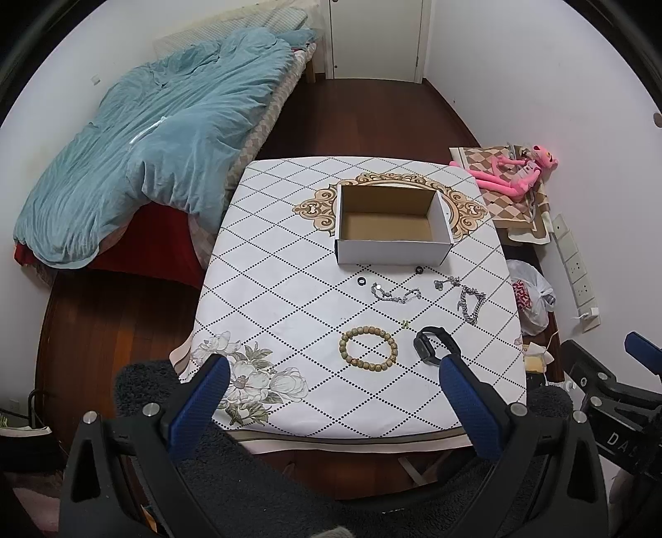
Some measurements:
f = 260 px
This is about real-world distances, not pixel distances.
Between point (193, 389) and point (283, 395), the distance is 28.2 cm.
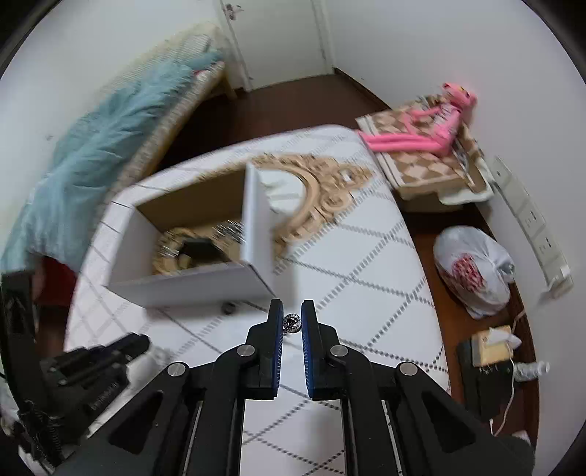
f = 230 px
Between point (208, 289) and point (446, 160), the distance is 77.6 cm.
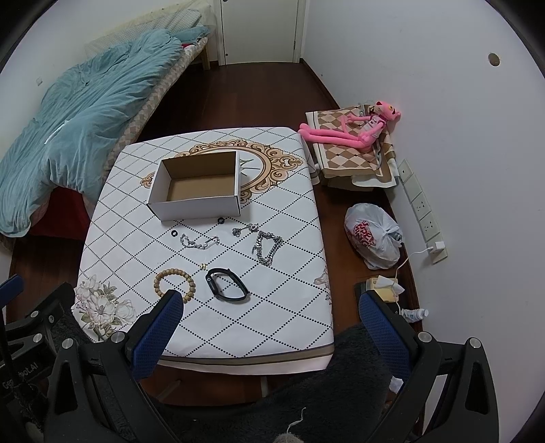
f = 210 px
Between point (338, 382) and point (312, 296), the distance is 16.6 cm.
